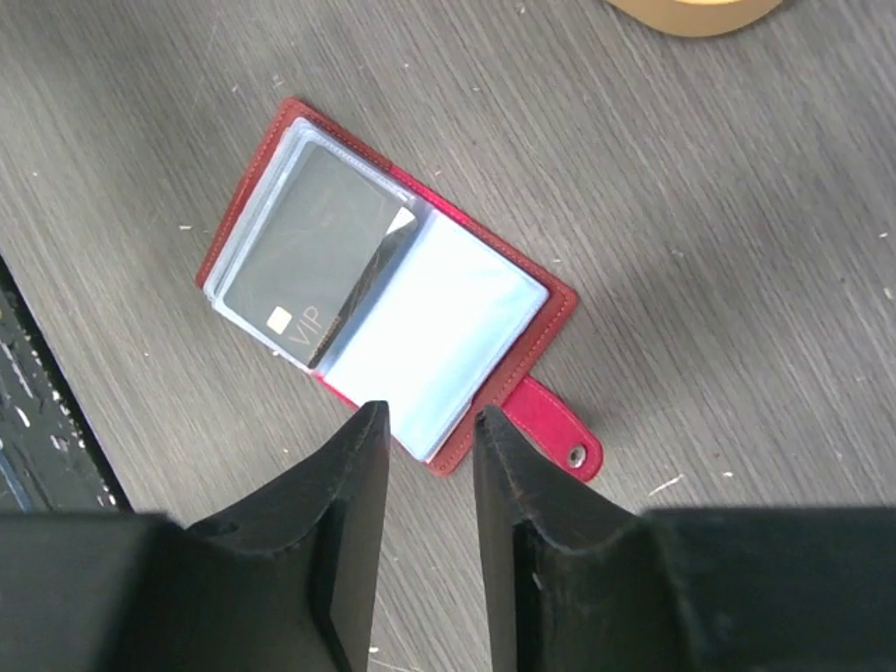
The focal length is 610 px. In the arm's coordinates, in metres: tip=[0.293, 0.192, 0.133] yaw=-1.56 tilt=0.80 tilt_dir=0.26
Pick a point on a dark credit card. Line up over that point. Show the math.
Dark credit card: at (317, 258)
Where the gripper would land: (495, 360)
Gap right in the image ≈ -0.079 m
Gap up in the image ≈ 0.044 m
Image right, in the arm's axes = (cos(yaw), sin(yaw)) = (cos(-1.56), sin(-1.56)) = (0.011, -1.000)
Image up, in the arm's axes = (-sin(yaw), cos(yaw)) = (1.000, 0.011)
Move = gap right * image right + gap up * image up = -0.079 * (0.011, -1.000) + 0.044 * (1.000, 0.011) = (0.043, 0.079) m
Target = tip + move = (0.293, 0.192) + (0.043, 0.079) = (0.336, 0.271) m
Length of the move = sqrt(0.043^2 + 0.079^2) = 0.090 m
Lined up before the move (within 0.02 m)? 0.090 >= 0.02, so no
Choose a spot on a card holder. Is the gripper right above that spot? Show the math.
Card holder: at (440, 332)
Where the gripper would land: (495, 360)
Gap right in the image ≈ -0.025 m
Gap up in the image ≈ 0.011 m
Image right, in the arm's axes = (cos(yaw), sin(yaw)) = (cos(-1.56), sin(-1.56)) = (0.011, -1.000)
Image up, in the arm's axes = (-sin(yaw), cos(yaw)) = (1.000, 0.011)
Move = gap right * image right + gap up * image up = -0.025 * (0.011, -1.000) + 0.011 * (1.000, 0.011) = (0.011, 0.025) m
Target = tip + move = (0.293, 0.192) + (0.011, 0.025) = (0.304, 0.217) m
Length of the move = sqrt(0.011^2 + 0.025^2) = 0.027 m
Lined up (within 0.02 m)? 0.027 >= 0.02, so no
